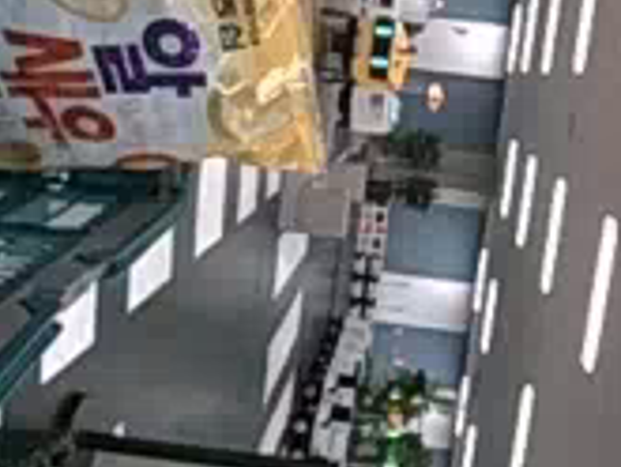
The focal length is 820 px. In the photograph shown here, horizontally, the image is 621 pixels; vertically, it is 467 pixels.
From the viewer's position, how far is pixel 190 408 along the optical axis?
4565mm

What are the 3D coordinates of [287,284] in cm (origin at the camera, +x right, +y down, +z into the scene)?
(-19.4, 46.5, 765.5)

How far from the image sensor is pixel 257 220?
5.691 metres

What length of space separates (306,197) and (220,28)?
642.1cm

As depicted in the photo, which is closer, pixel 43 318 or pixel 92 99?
pixel 43 318

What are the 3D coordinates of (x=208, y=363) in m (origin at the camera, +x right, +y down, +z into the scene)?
(-0.577, 0.748, 4.820)

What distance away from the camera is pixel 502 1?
39.908 feet

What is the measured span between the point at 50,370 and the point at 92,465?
2.024ft

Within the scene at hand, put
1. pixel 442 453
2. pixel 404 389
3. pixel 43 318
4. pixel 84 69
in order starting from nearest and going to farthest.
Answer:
1. pixel 43 318
2. pixel 84 69
3. pixel 404 389
4. pixel 442 453

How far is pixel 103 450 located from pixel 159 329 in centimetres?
95.0

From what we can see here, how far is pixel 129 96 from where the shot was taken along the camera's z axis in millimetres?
413

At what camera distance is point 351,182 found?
7.998 meters

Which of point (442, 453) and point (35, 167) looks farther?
point (442, 453)

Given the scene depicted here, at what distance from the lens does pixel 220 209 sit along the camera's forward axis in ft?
14.965

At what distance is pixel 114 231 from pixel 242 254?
16.176 feet

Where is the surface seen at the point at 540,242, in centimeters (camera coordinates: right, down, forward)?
(257.8, 10.3, 899.4)

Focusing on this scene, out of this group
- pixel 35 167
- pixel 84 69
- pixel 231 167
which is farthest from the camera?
pixel 231 167

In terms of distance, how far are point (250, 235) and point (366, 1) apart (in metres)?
4.090

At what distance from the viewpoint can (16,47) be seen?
39.4cm

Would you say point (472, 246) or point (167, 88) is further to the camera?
point (472, 246)

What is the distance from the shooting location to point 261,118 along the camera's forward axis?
43.4 centimetres

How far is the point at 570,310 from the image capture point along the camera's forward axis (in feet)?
24.055

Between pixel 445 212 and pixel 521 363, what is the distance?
3.817m
